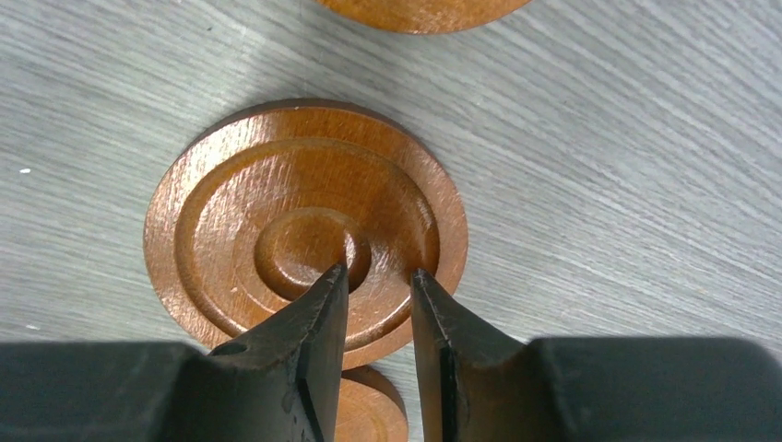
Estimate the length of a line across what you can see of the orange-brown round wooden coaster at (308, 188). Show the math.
Physical size ≈ 10.7 cm
Opposite edges: (149, 206), (466, 253)
Size in the image = sqrt((466 - 149)^2 + (253 - 206)^2) = 320 px
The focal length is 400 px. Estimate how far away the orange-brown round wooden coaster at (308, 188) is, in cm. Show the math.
Depth = focal length * physical size / size in the image = 400 * 10.7 / 320 = 13.4 cm
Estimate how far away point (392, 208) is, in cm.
13.6
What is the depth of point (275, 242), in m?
0.138
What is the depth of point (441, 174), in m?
0.132
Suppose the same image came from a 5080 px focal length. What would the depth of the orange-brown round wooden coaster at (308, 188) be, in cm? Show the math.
Depth = focal length * physical size / size in the image = 5080 * 10.7 / 320 = 169.9 cm
